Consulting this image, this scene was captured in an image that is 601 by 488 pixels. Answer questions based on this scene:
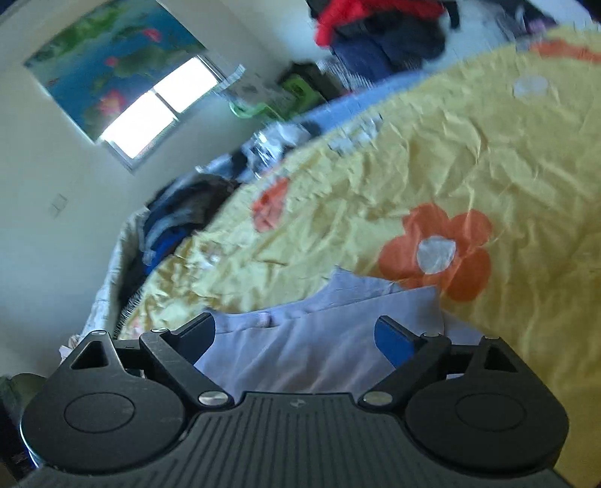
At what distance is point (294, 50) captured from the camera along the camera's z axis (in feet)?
6.59

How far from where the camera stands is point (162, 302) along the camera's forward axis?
1.598 feet

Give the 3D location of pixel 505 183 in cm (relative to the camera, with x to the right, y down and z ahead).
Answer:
(16.8, -5.5, 17.4)

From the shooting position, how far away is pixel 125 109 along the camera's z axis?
5.226ft

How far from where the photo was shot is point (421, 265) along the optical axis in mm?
191

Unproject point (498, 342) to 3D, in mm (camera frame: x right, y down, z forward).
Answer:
(68, 31, 73)

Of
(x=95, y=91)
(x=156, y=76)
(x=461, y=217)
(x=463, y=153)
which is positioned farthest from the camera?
(x=156, y=76)

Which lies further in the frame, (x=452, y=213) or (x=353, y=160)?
(x=353, y=160)

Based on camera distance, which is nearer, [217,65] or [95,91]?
[95,91]

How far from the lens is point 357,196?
0.30 meters

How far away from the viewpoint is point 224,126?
2050 millimetres

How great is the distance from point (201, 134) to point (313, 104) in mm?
895

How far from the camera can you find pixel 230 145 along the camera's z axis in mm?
2091

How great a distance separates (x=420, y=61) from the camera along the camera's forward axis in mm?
931

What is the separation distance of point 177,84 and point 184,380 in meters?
2.42

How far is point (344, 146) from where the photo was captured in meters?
0.42

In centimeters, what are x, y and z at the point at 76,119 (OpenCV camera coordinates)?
(-159.9, -95.7, 137.9)

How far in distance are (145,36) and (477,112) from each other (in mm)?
2512

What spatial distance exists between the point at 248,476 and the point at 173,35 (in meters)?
2.67

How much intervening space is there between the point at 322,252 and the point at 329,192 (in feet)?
0.35

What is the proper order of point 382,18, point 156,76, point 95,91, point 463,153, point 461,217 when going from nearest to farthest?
point 461,217 < point 463,153 < point 382,18 < point 95,91 < point 156,76

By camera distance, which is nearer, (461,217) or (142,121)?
(461,217)

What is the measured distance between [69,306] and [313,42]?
279.8 cm
